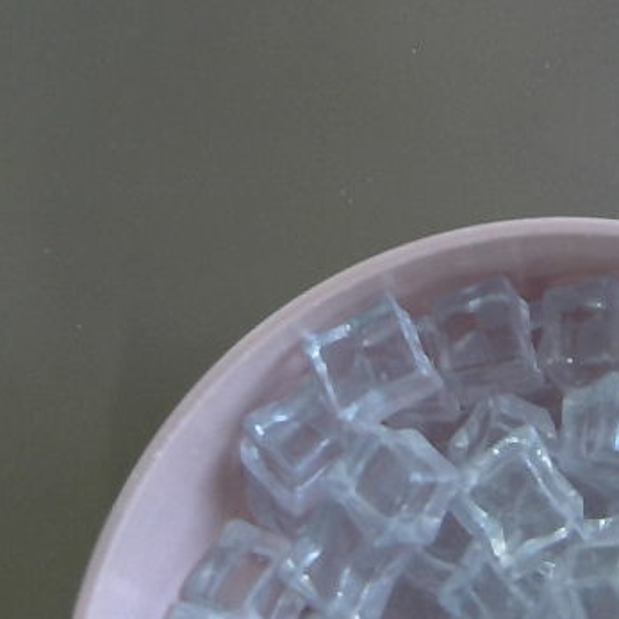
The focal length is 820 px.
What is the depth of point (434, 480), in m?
0.20
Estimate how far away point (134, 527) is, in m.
0.18
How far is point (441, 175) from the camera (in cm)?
27.6
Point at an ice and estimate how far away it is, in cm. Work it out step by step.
Position in the image: (373, 370)
Edge pixels: (325, 387), (418, 341)
Size in pixels = sqrt((418 - 325)**2 + (387 - 341)**2) = 104 px
Real size ~ 2.5 cm
Distance = focal length * real size / size in pixels = 820 * 2.5 / 104 = 19.7 cm
